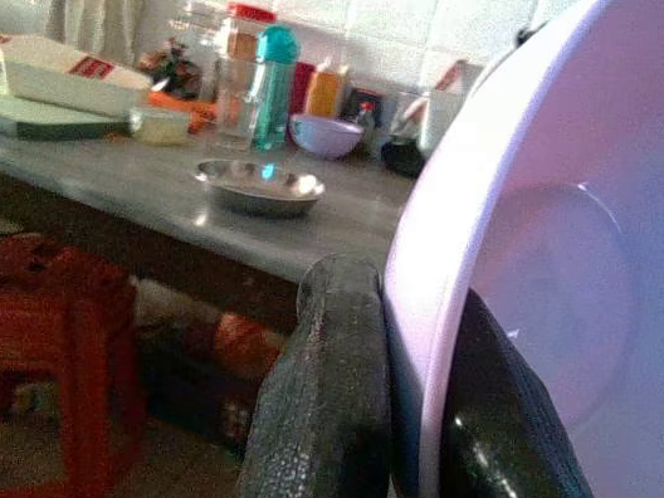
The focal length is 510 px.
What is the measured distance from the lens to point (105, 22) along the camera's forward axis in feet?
4.055

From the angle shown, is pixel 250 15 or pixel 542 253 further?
pixel 250 15

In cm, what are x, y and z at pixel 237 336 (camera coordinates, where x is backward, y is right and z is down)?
(-111.8, -20.8, 19.1)

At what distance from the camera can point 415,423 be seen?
0.061m

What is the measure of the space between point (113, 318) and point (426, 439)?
906mm

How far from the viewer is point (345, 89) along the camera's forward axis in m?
1.059

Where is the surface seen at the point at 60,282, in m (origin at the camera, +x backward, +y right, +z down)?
(-0.859, -0.458, 0.056)

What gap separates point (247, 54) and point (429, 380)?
112.7 centimetres

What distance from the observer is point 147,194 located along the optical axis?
552 millimetres

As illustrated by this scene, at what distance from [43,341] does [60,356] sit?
37 millimetres

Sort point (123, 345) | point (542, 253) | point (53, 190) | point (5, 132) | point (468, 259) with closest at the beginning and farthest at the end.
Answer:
point (468, 259)
point (542, 253)
point (53, 190)
point (5, 132)
point (123, 345)

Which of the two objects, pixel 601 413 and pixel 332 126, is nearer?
pixel 601 413

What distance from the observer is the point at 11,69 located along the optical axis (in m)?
0.772

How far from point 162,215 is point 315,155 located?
499mm

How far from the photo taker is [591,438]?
13.8 cm

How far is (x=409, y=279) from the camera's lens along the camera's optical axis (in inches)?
2.84

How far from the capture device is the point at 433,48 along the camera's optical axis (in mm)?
1042

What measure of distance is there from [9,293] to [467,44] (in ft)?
3.112

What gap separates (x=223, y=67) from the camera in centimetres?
80.4

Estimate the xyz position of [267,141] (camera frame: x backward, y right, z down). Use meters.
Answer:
(-0.908, -0.116, -0.192)

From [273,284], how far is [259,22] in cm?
79.3

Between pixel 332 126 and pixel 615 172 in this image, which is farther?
pixel 332 126

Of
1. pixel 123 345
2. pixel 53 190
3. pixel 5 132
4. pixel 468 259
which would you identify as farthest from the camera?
pixel 123 345
